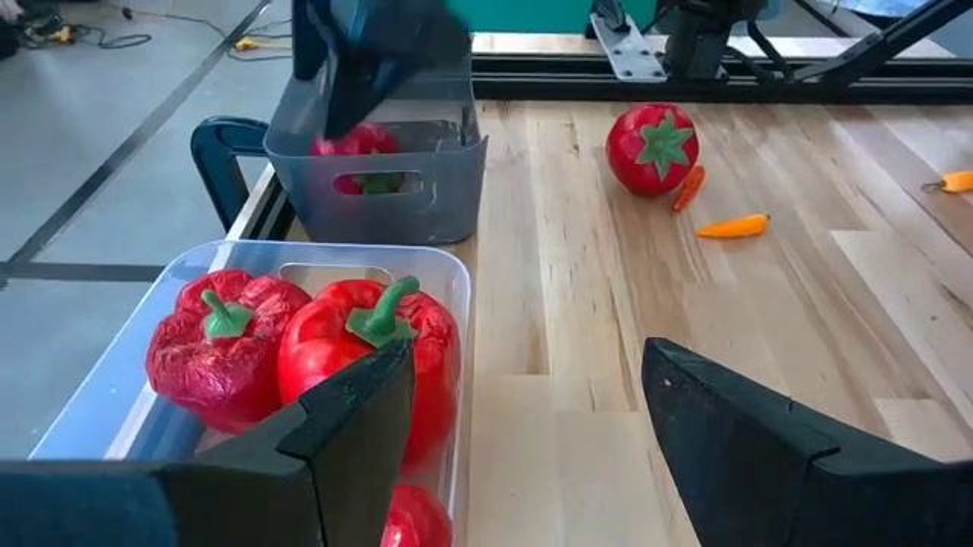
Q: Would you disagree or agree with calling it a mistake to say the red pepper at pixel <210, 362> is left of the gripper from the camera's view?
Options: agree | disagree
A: disagree
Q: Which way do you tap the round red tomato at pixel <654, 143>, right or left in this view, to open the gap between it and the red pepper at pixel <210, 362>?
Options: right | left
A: right
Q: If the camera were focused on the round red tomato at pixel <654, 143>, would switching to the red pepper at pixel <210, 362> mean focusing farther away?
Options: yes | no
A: no
